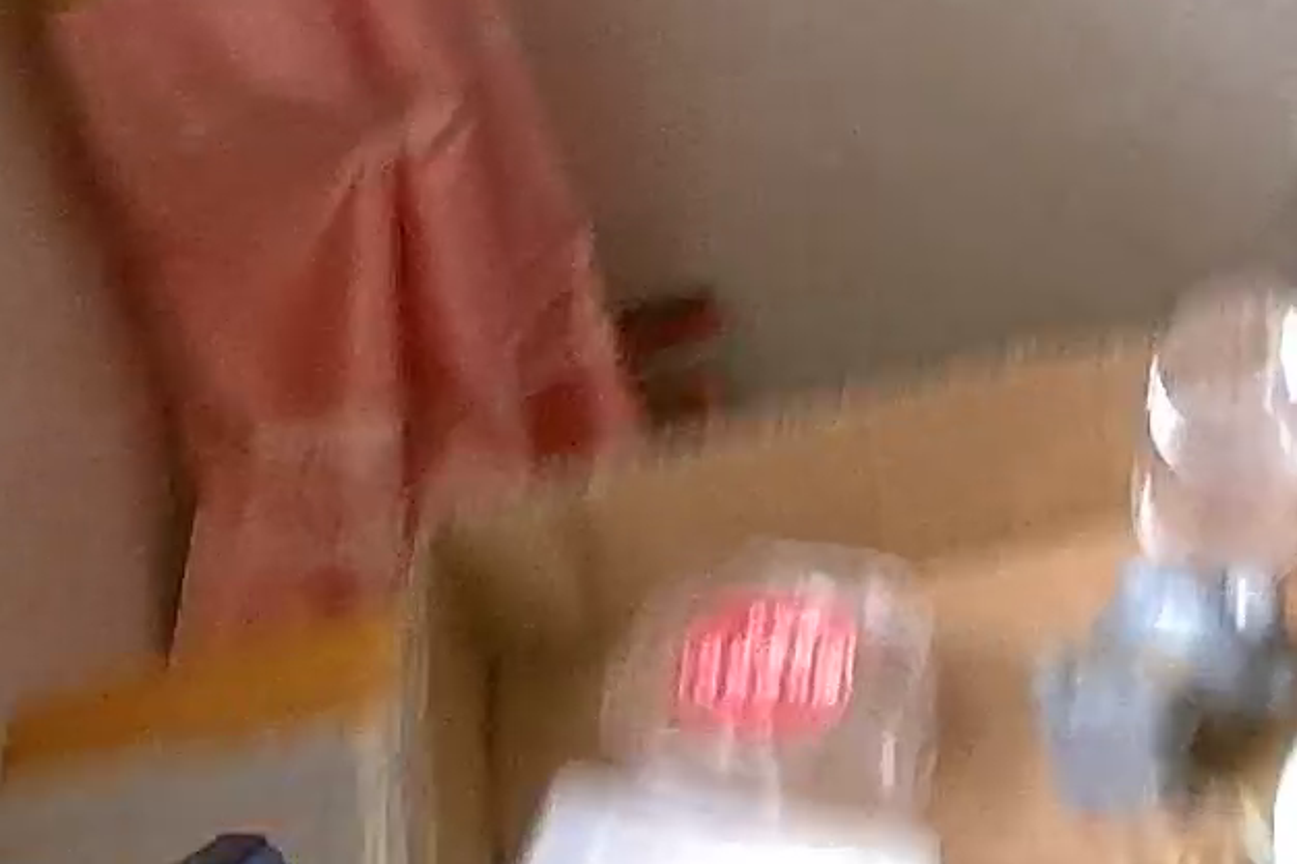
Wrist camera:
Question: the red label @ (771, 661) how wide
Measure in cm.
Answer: About 4.2 cm.

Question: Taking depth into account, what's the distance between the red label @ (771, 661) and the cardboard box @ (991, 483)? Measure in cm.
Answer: About 10.1 cm.

